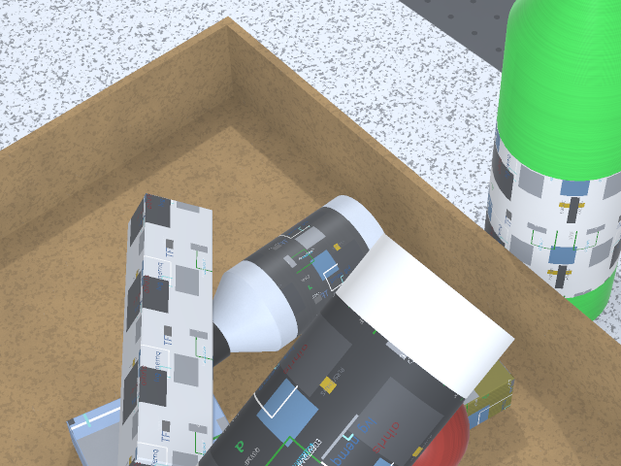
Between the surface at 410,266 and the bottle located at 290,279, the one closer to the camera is the surface at 410,266.
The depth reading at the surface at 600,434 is 0.908 metres.
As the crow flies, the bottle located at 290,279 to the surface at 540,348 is 0.165 metres.
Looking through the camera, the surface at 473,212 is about 1.023 metres away.
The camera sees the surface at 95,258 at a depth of 1.002 metres.
